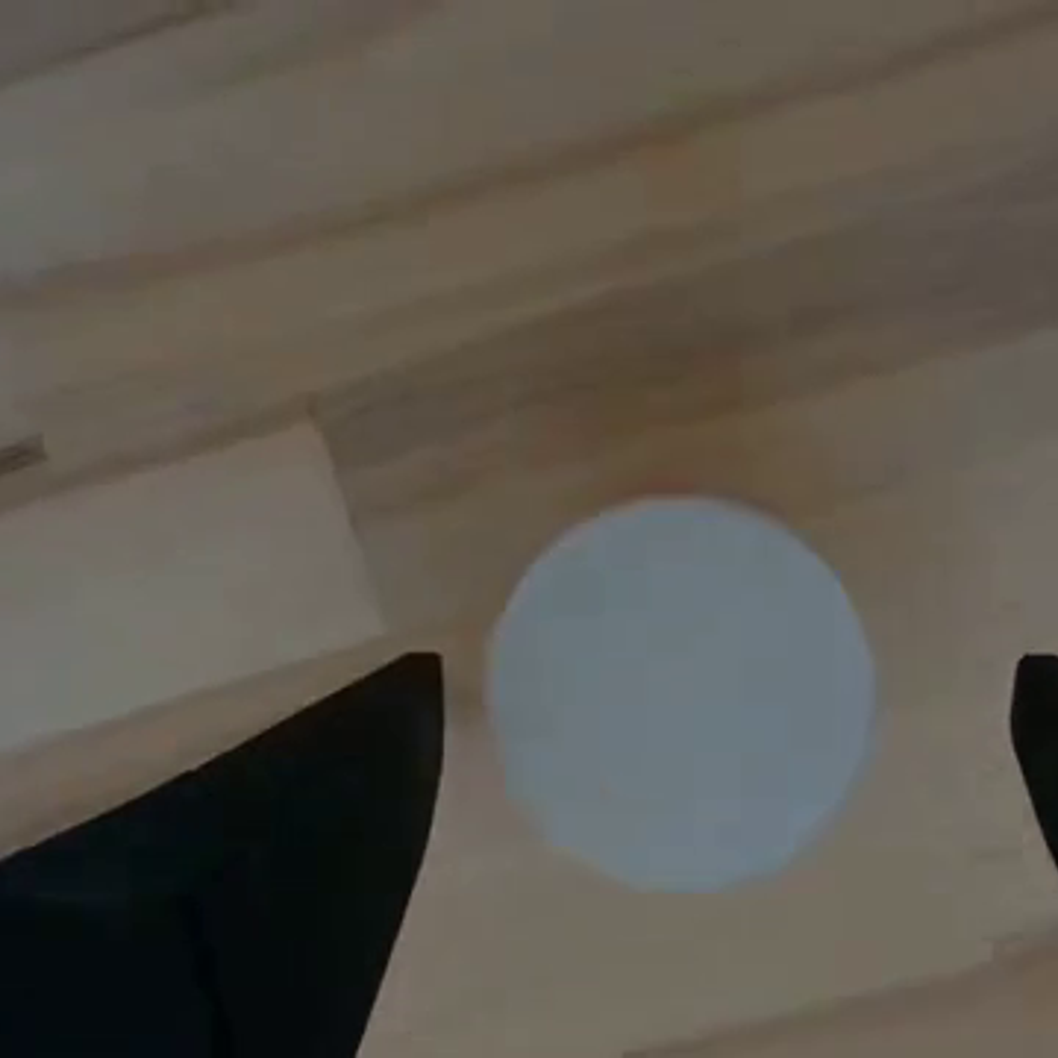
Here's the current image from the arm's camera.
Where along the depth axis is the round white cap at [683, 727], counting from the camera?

10.7 cm

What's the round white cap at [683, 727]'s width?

4.4 cm

